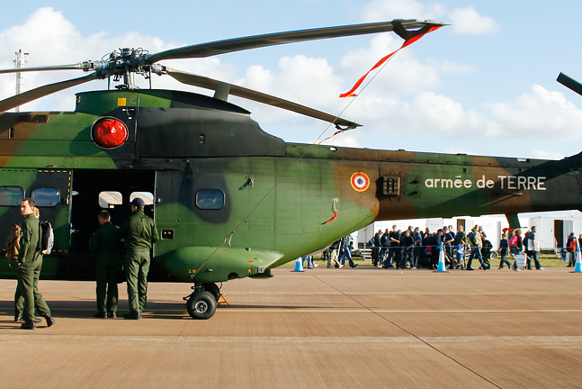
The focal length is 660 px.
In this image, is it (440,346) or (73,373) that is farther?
(440,346)

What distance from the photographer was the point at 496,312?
11861 millimetres

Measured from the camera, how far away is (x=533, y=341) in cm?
880

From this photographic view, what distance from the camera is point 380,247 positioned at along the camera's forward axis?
28653 millimetres

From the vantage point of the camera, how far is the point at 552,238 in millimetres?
41142

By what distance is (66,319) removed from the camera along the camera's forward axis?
1042cm

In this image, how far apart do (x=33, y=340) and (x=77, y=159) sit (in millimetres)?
3442

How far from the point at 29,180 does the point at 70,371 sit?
504 cm

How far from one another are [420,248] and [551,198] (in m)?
14.6

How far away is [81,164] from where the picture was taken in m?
10.8

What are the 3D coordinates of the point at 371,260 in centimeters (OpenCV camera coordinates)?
(411, 339, 3368)

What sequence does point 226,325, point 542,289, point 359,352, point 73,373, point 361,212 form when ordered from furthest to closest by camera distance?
point 542,289
point 361,212
point 226,325
point 359,352
point 73,373

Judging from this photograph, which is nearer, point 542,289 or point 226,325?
point 226,325

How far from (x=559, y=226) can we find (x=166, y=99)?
36.1 metres

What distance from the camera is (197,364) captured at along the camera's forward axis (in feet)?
23.4

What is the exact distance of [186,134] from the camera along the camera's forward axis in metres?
11.0

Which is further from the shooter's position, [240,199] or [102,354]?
[240,199]

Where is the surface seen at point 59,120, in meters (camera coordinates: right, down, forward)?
(-3.84, -1.24, 11.00)

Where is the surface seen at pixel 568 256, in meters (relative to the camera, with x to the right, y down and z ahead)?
(12.69, 2.81, 29.76)

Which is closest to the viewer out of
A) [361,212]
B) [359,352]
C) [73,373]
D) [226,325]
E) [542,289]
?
[73,373]

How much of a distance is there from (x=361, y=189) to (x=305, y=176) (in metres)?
1.07

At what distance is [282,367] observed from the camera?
276 inches

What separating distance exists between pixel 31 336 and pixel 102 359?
201 centimetres
